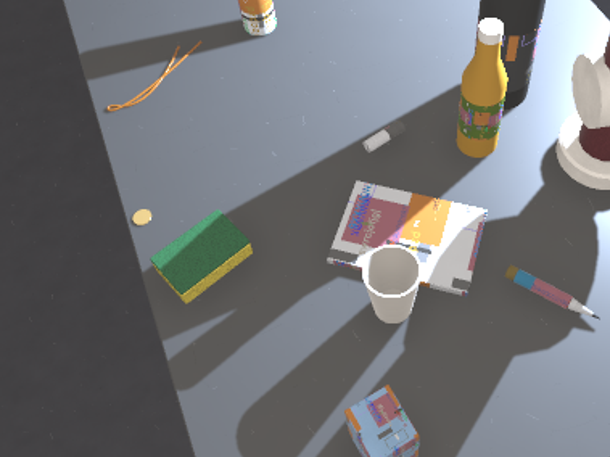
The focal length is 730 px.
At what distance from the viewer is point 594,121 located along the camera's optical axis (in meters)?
0.87

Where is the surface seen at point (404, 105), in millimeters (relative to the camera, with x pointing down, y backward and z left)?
(-187, -1097, -150)

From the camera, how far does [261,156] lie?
1076 mm

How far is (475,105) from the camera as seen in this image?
0.94 metres

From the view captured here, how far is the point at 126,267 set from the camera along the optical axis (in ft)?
5.85

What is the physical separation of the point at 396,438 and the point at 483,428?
133mm

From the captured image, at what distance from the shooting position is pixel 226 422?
0.89m

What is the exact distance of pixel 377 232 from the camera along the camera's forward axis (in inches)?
38.46

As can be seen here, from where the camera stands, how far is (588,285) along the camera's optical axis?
0.91 metres

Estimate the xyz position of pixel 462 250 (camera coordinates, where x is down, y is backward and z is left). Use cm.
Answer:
(2.9, -94.8, -20.6)

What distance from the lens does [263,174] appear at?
3.477ft

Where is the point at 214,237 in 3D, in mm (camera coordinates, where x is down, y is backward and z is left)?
(10, -977, 114)

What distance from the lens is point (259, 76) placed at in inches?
45.60
